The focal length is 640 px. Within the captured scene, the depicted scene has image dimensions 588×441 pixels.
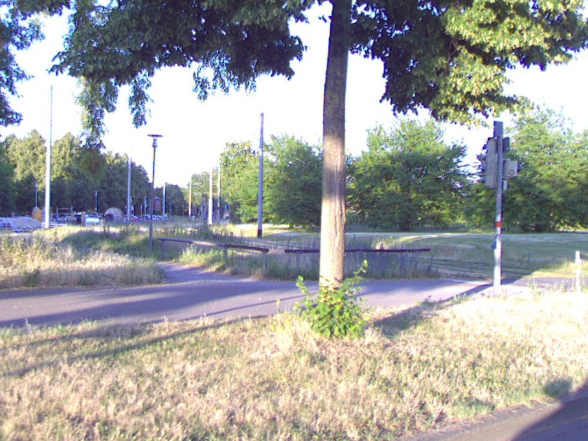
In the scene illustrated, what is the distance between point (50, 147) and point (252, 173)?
69.6 feet

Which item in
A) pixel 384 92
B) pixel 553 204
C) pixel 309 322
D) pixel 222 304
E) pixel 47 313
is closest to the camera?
pixel 309 322

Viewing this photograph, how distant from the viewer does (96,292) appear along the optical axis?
1065 centimetres

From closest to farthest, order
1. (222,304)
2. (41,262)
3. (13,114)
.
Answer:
(222,304), (41,262), (13,114)

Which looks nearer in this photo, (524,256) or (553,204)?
(524,256)

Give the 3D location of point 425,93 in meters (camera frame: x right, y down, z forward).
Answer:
(1.71, -1.64, 9.06)

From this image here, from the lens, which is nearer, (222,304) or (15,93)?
(222,304)

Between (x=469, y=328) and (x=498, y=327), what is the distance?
1.69 feet

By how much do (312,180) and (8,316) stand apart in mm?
48666

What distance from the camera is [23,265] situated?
1211 centimetres

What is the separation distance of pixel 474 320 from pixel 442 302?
4.84ft

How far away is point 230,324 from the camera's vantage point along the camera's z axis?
327 inches

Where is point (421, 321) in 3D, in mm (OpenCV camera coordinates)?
(1704, 1342, 9236)

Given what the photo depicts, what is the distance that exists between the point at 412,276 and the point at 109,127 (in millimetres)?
8616

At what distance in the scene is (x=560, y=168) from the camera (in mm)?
50504

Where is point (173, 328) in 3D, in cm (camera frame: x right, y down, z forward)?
(-149, 129, 783)

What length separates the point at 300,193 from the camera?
5572cm

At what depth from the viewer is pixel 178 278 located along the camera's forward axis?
13854 mm

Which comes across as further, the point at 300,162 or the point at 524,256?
the point at 300,162

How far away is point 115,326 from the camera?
7734mm

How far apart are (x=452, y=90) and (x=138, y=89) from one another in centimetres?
657

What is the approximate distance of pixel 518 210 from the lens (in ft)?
171

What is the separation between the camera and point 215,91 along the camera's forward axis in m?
12.3
